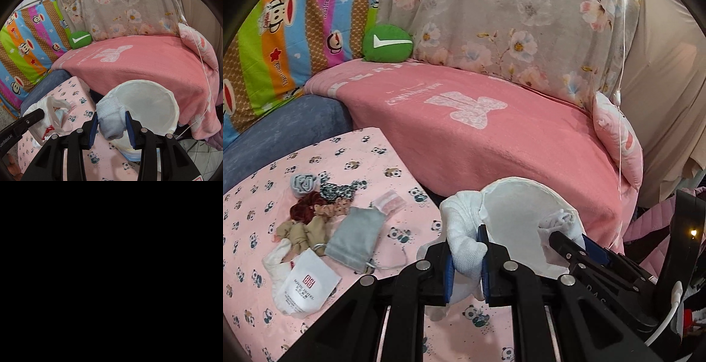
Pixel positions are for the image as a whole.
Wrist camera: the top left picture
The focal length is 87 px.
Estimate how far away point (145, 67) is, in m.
0.326
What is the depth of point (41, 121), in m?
0.103
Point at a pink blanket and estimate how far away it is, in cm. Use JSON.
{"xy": [153, 67], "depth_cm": 31.3}
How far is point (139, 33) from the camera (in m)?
0.741
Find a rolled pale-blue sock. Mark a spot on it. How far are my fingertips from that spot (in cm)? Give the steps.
Where the fingertips would meet: at (112, 117), depth ~ 12.9 cm
Rolled pale-blue sock: at (110, 115), depth ~ 10.1 cm
Ahead = object depth - fingertip depth = 10.1 - 12.9 = -2.8 cm
Right of the fingertips ~ -0.3 cm
Down from the fingertips ~ -1.0 cm
Total distance = sqrt(ahead**2 + right**2 + down**2) = sqrt((-2.8)**2 + (-0.3)**2 + (-1.0)**2) = 3.0 cm
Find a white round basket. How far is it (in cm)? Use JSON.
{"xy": [160, 89], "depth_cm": 26.6}
